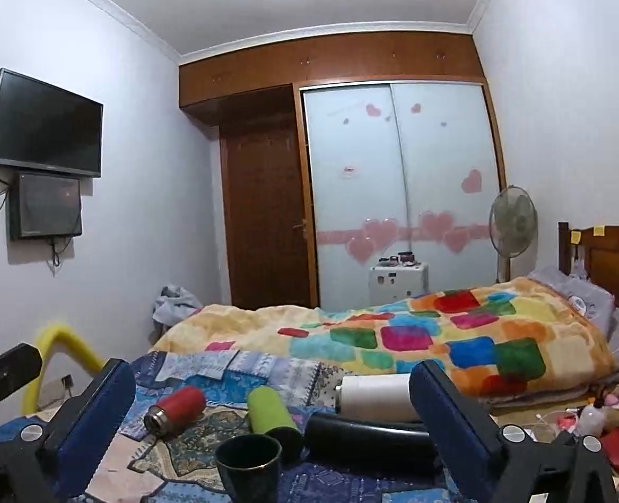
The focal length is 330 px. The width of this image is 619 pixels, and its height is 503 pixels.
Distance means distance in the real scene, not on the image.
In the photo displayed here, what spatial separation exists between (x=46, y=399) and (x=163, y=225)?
150.5 centimetres

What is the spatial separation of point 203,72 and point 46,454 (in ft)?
9.98

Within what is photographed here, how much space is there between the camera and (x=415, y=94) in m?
2.27

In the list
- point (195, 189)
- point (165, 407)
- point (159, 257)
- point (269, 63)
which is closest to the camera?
point (165, 407)

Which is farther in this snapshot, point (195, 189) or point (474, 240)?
point (195, 189)

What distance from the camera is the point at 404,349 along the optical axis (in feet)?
2.97

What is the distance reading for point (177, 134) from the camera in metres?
2.51

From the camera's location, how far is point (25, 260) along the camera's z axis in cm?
102.9

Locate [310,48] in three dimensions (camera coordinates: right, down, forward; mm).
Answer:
(56, -1673, 2336)

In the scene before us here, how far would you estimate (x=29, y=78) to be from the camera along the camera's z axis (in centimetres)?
91.0

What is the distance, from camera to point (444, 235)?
2.29 meters

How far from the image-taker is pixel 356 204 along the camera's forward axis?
7.887ft

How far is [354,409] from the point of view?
463 millimetres

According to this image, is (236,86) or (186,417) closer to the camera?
(186,417)

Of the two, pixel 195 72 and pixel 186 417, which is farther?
pixel 195 72

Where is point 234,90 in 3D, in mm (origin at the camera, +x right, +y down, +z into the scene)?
(-589, -1352, 2451)

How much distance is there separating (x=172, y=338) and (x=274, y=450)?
0.80 m

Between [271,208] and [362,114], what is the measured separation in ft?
4.15

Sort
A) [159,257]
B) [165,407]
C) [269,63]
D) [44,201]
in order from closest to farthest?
[165,407], [44,201], [159,257], [269,63]

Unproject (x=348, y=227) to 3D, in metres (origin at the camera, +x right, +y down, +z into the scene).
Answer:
(0.292, -0.176, 2.424)

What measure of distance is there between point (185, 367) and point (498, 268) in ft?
7.15

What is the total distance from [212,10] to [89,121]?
1.29m

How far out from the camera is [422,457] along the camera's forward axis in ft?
1.09
